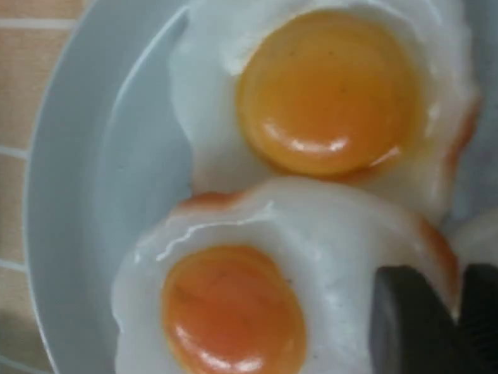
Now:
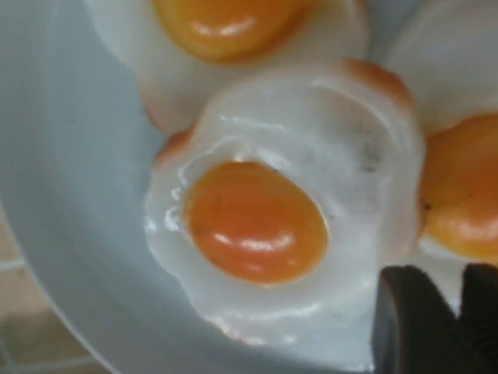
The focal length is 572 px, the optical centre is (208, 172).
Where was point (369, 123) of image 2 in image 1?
hidden
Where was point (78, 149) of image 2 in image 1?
[119, 194]
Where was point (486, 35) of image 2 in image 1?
out of view
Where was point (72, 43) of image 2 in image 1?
[145, 97]
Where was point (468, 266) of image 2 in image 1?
on the gripper
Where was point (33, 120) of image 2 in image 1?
[85, 154]
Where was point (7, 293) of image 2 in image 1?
[13, 291]
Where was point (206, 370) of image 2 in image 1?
out of view
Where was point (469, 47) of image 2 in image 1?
out of view
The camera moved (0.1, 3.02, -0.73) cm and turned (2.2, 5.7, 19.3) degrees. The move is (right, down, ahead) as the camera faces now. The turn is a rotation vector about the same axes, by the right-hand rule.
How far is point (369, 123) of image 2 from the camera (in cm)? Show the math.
Same point in image 1: hidden, so can't triangulate
Depth: about 12.1 cm
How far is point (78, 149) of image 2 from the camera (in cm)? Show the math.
Same point in image 1: (119, 194)
Lens distortion: small
Without the rotation = (119, 194) rotated by (-2.2, -5.7, -19.3) degrees = (77, 255)
Disparity in y = 255 - 149 = 106 px
Pixels from centre = 255 - 172 = 83 px
Depth = (focal length * move down - pixels from centre * move ahead) / disparity = (572 * 3.02 - 83 * (-0.73)) / 106 = (1727.44 - (-60.59)) / 106 = 1788.03 / 106 = 16.9 cm
